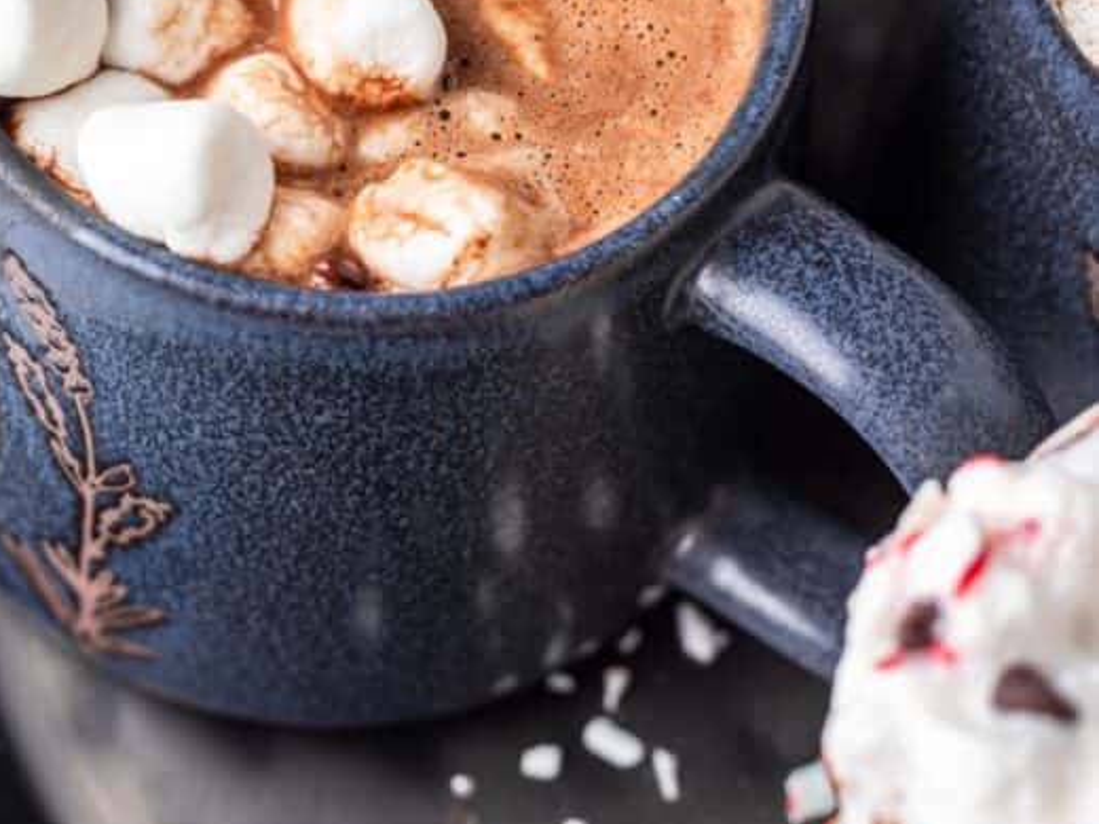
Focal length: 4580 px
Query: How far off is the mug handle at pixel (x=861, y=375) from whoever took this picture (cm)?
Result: 42.5 centimeters
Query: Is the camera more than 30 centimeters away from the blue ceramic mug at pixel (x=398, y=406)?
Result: yes
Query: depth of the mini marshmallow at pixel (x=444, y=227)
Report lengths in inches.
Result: 17.0 inches
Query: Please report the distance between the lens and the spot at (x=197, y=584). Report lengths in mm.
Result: 457 millimeters
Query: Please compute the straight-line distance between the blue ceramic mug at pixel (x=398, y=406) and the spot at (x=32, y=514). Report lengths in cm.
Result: 5.3 centimeters
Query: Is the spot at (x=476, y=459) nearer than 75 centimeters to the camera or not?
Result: yes
